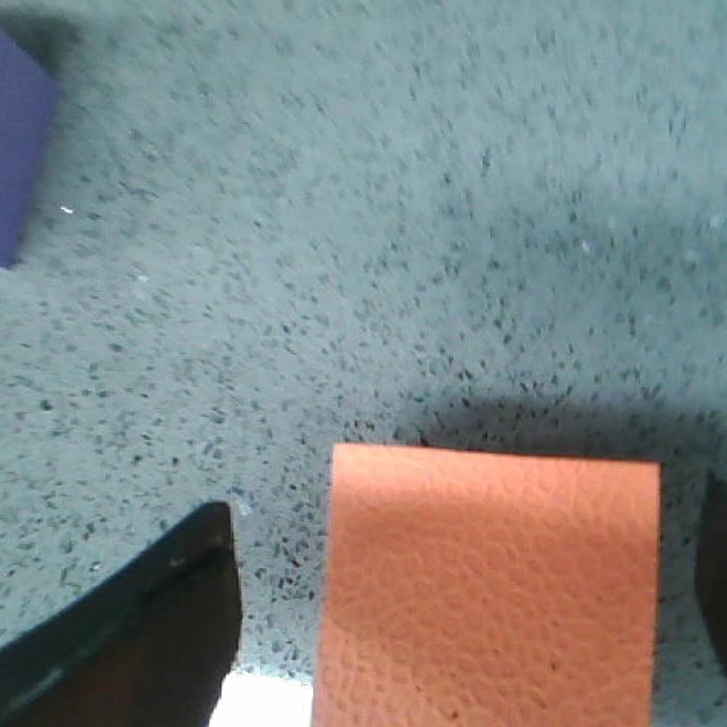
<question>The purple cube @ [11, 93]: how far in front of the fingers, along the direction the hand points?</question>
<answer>117 millimeters</answer>
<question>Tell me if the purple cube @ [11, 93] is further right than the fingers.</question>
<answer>No</answer>
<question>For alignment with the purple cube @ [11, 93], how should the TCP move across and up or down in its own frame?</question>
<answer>Left 124 millimeters, up 62 millimeters</answer>
